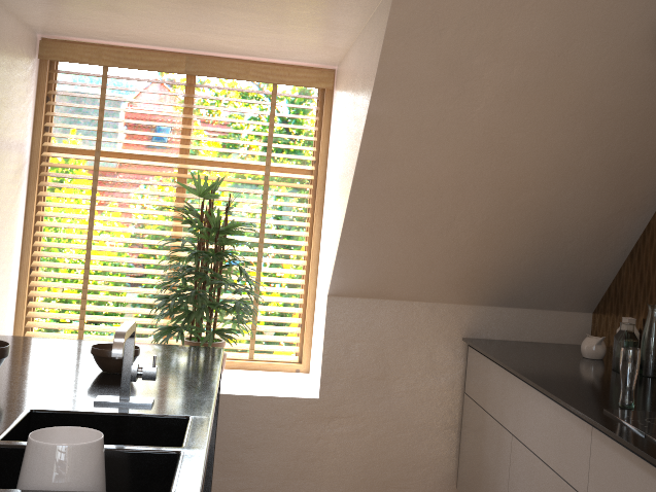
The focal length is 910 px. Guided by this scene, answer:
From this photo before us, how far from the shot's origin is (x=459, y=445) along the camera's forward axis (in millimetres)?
4189

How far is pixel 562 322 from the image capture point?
4.24 metres

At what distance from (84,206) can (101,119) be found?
1.42 feet

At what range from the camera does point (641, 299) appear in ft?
12.2

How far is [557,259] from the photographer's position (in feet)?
12.8

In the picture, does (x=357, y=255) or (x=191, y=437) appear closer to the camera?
(x=191, y=437)

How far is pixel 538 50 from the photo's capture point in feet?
9.75

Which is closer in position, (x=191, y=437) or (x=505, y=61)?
(x=191, y=437)

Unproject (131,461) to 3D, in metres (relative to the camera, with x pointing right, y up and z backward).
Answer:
(-0.42, -0.46, -2.05)

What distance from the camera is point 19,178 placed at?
4.41m

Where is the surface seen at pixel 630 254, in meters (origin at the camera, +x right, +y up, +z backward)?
(1.31, -0.04, -3.86)

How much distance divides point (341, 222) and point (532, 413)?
3.68 ft

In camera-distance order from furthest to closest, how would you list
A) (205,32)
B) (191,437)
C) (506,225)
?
(205,32) > (506,225) > (191,437)

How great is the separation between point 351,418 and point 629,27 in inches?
84.9

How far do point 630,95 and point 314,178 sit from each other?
199 centimetres

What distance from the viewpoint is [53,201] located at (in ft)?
15.3

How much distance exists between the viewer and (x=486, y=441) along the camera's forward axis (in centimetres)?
376

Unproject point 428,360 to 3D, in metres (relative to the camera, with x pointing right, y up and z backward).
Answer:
(0.46, -0.52, -4.19)

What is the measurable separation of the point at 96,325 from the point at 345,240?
1520 mm

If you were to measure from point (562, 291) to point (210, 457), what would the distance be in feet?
5.63

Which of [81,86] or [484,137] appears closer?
[484,137]

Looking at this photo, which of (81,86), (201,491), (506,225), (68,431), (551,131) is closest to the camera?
(201,491)

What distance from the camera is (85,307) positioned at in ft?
15.0
